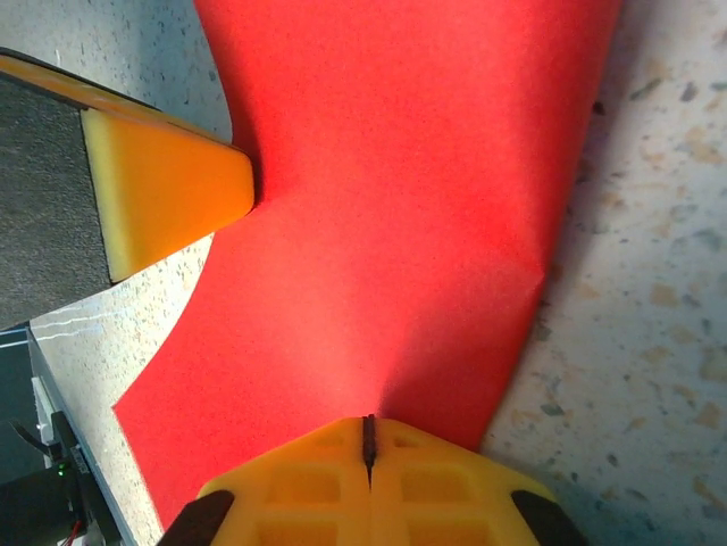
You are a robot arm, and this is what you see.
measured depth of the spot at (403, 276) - 8 cm
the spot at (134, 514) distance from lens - 28 cm
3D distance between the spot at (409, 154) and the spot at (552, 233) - 3 cm
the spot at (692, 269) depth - 5 cm
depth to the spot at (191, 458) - 18 cm
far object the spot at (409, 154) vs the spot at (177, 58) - the spot at (177, 58)
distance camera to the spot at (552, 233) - 6 cm
